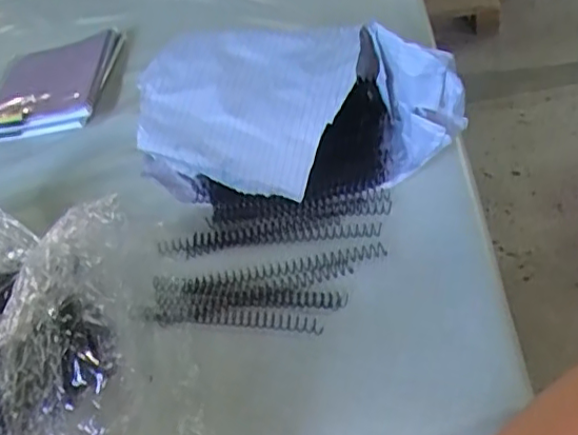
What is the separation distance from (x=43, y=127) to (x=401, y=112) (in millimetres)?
423

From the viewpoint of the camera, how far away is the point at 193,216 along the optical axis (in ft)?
1.88

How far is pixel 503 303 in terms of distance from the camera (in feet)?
1.47

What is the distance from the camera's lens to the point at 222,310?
1.616ft

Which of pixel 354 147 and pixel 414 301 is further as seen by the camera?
pixel 354 147

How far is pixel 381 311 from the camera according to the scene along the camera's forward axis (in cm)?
46.2

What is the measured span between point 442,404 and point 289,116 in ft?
0.85

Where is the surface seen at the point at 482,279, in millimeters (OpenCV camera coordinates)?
(144, 46, 469)

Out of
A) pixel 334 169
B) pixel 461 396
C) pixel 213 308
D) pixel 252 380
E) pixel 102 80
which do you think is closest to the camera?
pixel 461 396

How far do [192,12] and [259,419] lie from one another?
786 mm

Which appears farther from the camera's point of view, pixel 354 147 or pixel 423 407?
pixel 354 147

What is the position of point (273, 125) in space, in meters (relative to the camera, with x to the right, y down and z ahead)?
(-0.013, -0.077, 0.528)

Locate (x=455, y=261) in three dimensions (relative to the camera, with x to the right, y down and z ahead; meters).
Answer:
(0.127, 0.034, 0.480)

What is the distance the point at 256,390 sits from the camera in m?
0.44

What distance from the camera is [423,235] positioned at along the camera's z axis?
0.51 m

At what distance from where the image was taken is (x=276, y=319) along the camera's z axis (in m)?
0.48

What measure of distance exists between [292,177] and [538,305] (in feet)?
3.47

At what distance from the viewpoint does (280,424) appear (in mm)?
420

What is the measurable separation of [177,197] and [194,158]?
0.09m

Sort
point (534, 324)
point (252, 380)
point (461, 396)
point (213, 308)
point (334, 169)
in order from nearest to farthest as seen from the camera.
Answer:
point (461, 396)
point (252, 380)
point (213, 308)
point (334, 169)
point (534, 324)

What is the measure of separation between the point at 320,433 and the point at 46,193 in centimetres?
40.6

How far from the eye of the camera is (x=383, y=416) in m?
0.41
